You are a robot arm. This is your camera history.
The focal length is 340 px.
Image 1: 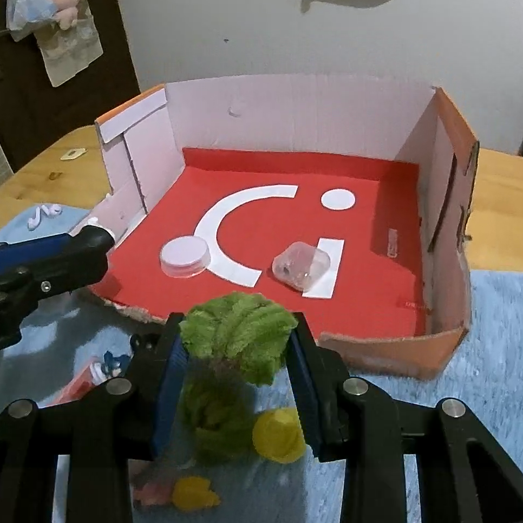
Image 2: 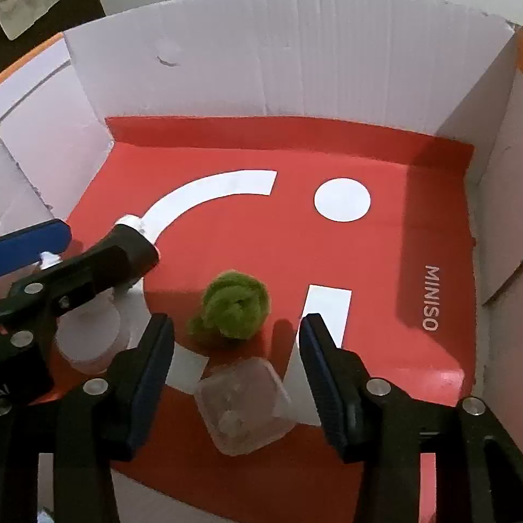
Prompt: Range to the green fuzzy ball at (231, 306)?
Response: ~12.7 cm

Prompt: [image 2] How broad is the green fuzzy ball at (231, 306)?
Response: ~2.7 cm

